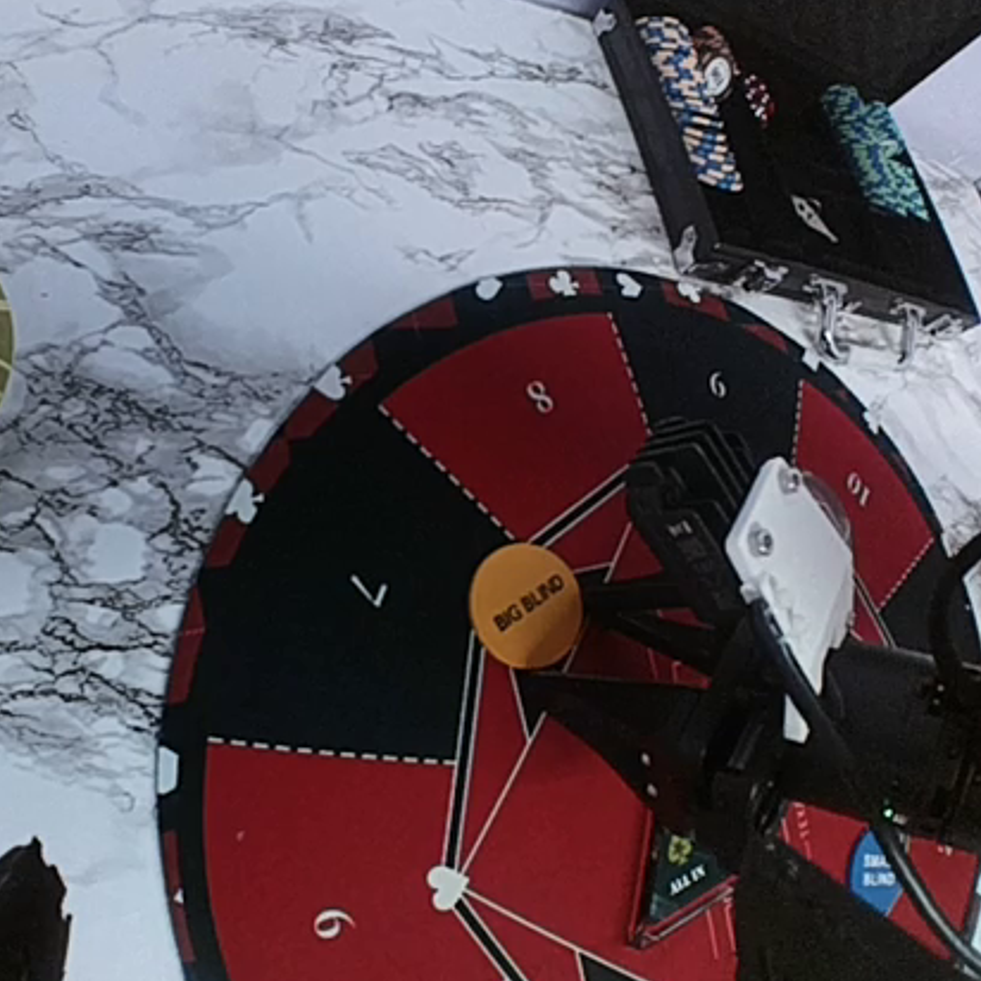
Is the end effector offset to the left relative to the orange disc? -> yes
Would the fingertips stop short of being level with the orange disc if the gripper moved 80mm the way it points? -> yes
